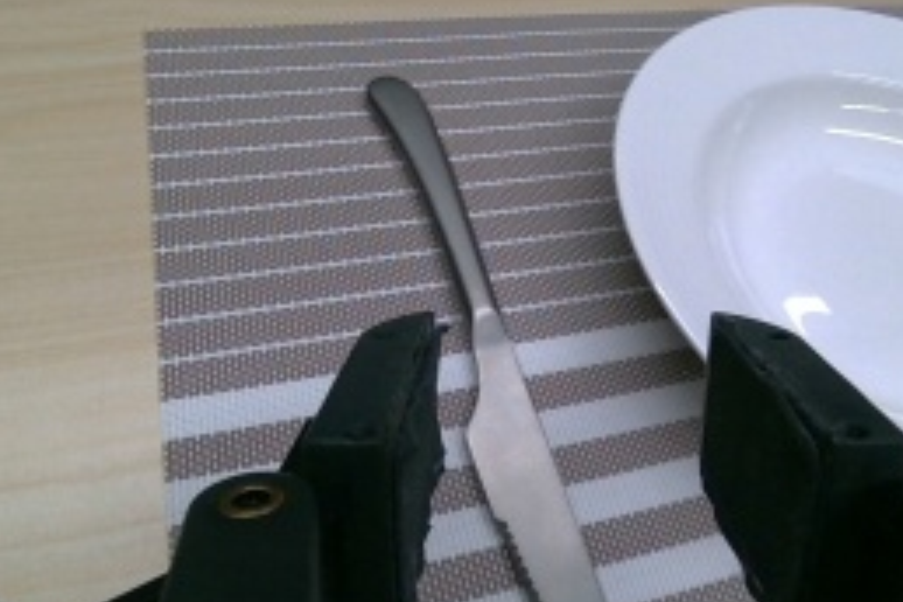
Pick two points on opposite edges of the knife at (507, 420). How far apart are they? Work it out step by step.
Physical span ≈ 2.0 cm
Endpoints: (468, 435), (533, 411)
Apparent span = √((533 − 468)² + (435 − 411)²) = 69 px
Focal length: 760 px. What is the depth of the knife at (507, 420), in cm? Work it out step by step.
Depth = focal length × physical span ÷ apparent span = 760 × 2.0 ÷ 69 = 22.0 cm
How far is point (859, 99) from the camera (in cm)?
28.2
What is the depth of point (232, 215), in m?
0.23
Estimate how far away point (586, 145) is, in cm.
27.7
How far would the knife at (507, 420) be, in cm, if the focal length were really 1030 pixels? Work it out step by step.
Depth = focal length × physical span ÷ apparent span = 1030 × 2.0 ÷ 69 = 29.9 cm
